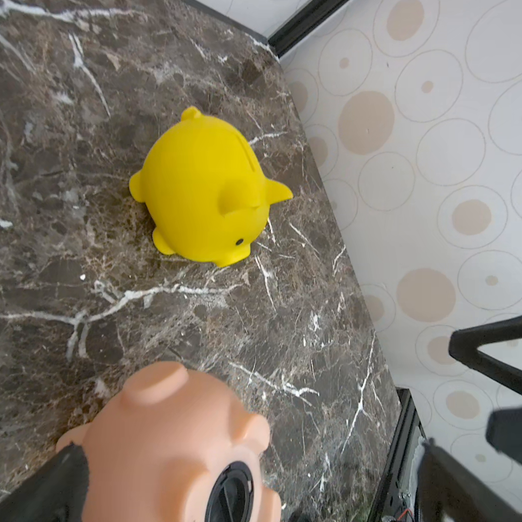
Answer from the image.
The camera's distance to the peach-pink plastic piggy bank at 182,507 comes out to 151 millimetres.
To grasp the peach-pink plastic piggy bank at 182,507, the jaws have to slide left.
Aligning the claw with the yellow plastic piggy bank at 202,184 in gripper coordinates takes 37 millimetres left and 31 millimetres up.
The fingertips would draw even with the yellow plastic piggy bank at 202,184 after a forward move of 191 millimetres.
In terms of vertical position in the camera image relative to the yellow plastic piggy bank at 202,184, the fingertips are further down.
